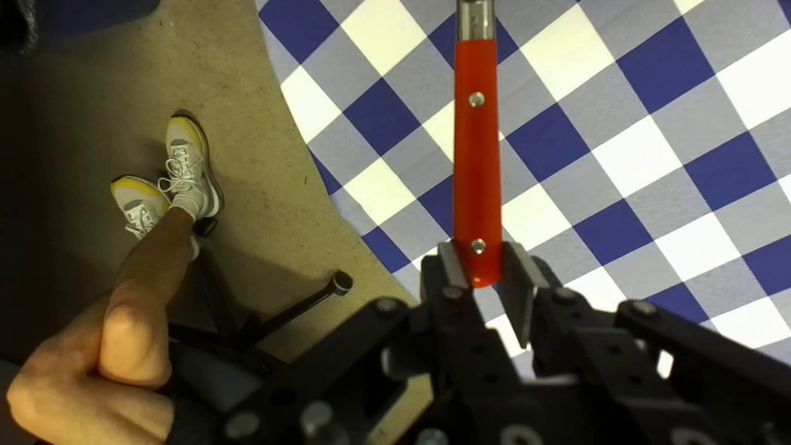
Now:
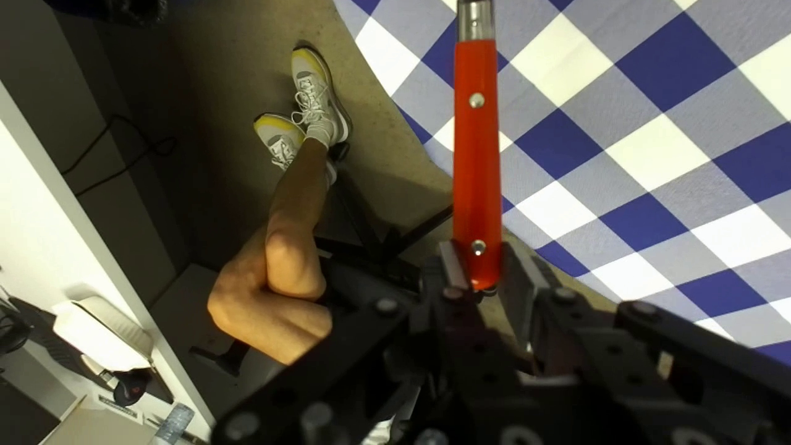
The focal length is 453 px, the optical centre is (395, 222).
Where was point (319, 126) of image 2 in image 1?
[188, 196]
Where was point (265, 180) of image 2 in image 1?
[109, 253]
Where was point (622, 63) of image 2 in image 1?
[513, 137]
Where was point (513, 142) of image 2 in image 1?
[418, 198]
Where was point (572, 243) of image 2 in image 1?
hidden
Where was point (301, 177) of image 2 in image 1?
[162, 244]
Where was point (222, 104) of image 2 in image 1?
[71, 161]
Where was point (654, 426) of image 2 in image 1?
on the gripper
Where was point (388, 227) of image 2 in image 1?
[248, 313]
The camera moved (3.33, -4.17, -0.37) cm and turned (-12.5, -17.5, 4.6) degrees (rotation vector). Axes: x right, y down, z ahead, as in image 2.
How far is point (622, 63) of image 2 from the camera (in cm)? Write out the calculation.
Match in image 1: (513, 137)
Lens distortion: small
With the camera's turn undone = (513, 137) rotated by (12.5, 17.5, -4.6) degrees = (683, -12)
Disparity in y = -12 - 63 = -75 px
Pixels from centre = -12 - 222 = -234 px
Depth = (focal length * move down - pixels from centre * move ahead) / disparity = (453 * (-4.17) - (-234) * (-0.37)) / (-75) = (-1889.01 - 86.58) / (-75) = -1975.59 / (-75) = 26.3 cm
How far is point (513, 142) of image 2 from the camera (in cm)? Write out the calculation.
Match in image 1: (418, 198)
Lens distortion: small
With the camera's turn undone = (418, 198) rotated by (12.5, 17.5, -4.6) degrees = (561, 82)
Disparity in y = 82 - 142 = -60 px
Pixels from centre = 82 - 222 = -140 px
Depth = (focal length * move down - pixels from centre * move ahead) / disparity = (453 * (-4.17) - (-140) * (-0.37)) / (-60) = (-1889.01 - 51.8) / (-60) = -1940.81 / (-60) = 32.3 cm
